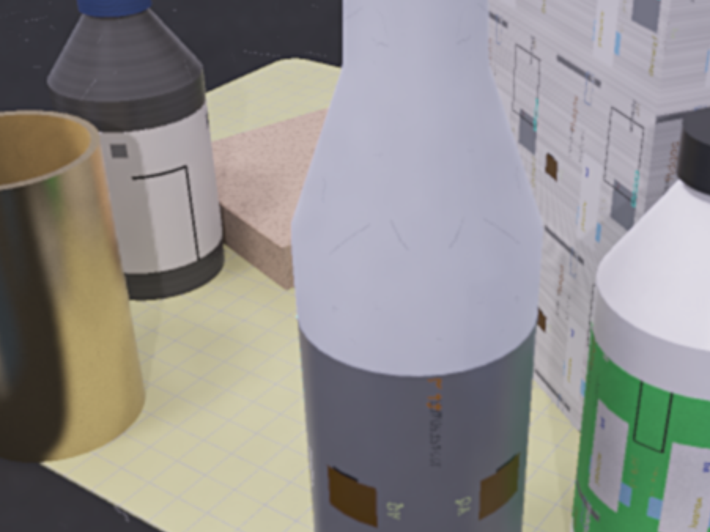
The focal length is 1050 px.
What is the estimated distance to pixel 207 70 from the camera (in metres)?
0.751

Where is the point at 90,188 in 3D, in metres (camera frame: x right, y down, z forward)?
(-0.088, -0.026, 0.359)

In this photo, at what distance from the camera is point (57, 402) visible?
14.96 inches

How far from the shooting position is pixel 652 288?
10.46 inches

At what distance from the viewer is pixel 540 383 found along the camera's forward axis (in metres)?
0.416

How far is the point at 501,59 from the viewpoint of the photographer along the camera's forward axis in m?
0.394

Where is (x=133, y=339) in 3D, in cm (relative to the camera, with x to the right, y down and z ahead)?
(-8.4, 2.8, 40.4)

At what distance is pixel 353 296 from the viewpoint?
231mm

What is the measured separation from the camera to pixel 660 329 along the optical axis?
262mm

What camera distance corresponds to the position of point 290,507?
0.365 m

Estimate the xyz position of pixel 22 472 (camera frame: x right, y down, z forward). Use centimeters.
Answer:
(-12.1, 7.6, 38.8)

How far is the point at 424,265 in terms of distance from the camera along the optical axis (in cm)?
22.4
